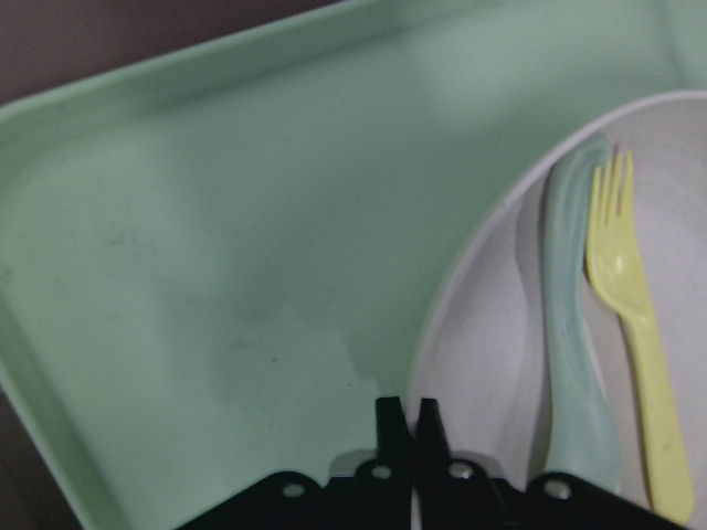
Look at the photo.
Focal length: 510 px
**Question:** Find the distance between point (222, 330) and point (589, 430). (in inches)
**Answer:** My estimate is 4.9 in.

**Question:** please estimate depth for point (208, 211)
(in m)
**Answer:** Around 0.150 m.

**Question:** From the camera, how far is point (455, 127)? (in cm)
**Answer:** The depth is 17.1 cm.

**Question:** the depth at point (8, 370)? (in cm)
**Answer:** It's roughly 13.3 cm from the lens.

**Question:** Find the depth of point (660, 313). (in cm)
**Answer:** Around 19.1 cm.

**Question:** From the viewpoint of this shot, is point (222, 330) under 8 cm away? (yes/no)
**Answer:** no

